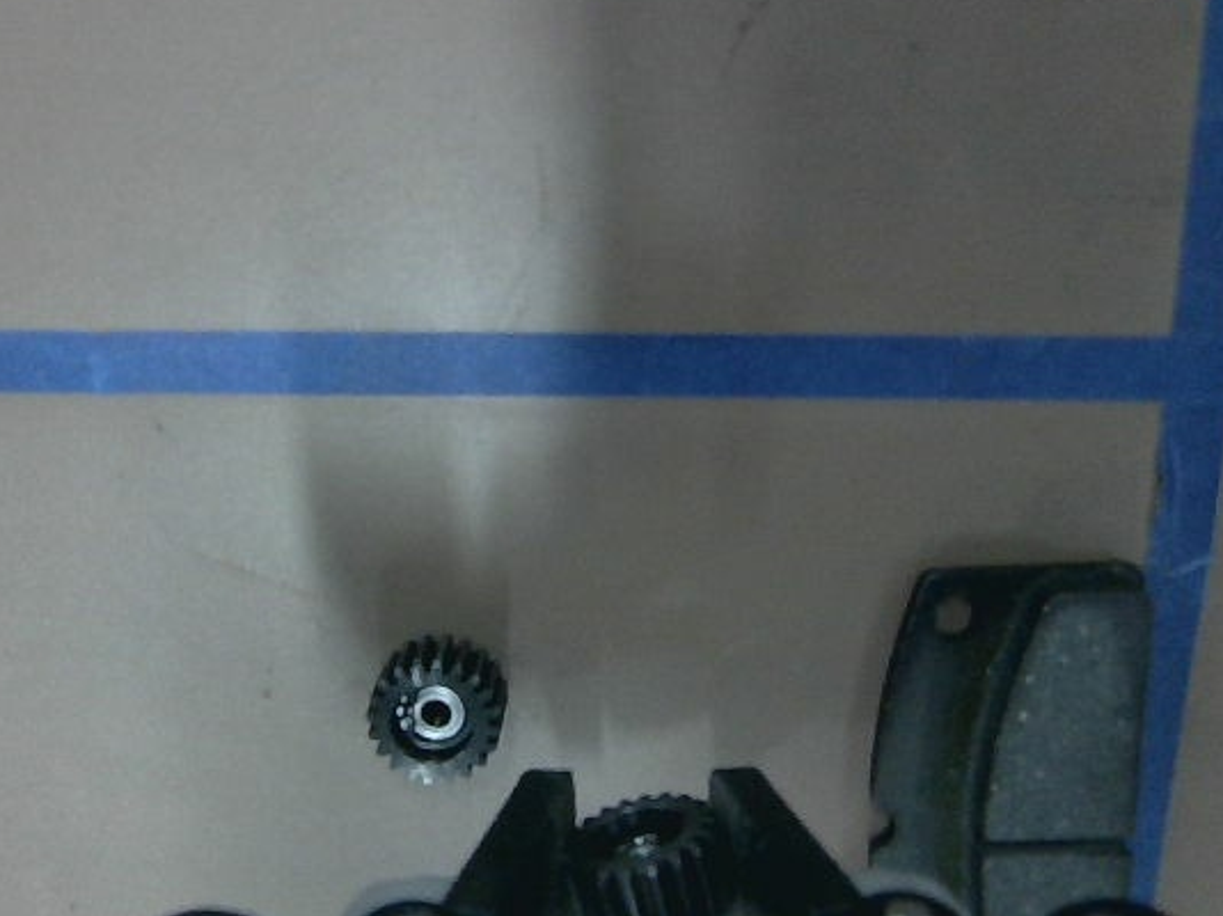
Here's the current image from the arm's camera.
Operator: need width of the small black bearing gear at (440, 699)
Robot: 0.022 m
